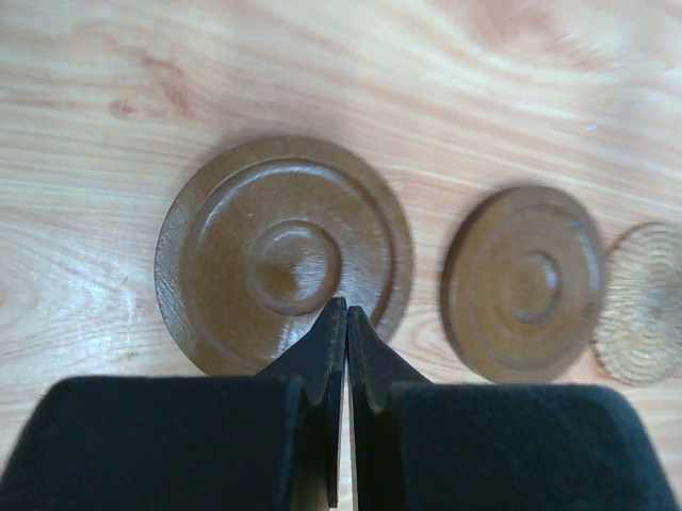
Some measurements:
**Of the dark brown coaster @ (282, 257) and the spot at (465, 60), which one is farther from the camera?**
The spot at (465, 60).

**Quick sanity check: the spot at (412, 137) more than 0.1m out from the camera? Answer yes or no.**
Yes.

